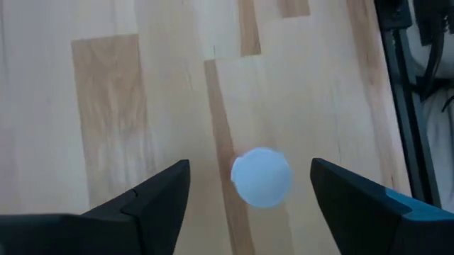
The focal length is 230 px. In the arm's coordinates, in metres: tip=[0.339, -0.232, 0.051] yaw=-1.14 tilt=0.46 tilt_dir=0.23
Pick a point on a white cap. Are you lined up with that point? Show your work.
White cap: at (260, 177)
Where the gripper would land: (250, 169)
Gap right in the picture ≈ 0.003 m
Gap up in the picture ≈ -0.003 m
Picture right, in the arm's axes = (cos(yaw), sin(yaw)) = (cos(-1.14), sin(-1.14)) = (0.418, -0.909)
Picture up, in the arm's axes = (-sin(yaw), cos(yaw)) = (0.909, 0.418)
Move = gap right × picture right + gap up × picture up = 0.003 × (0.418, -0.909) + (-0.003) × (0.909, 0.418) = (-0.001, -0.004) m
New position = tip + move = (0.339, -0.232) + (-0.001, -0.004) = (0.338, -0.236) m
Distance to move = √((-0.001)² + (-0.004)²) = 0.004 m
Lined up (within 0.02 m)? 0.004 < 0.02, so yes
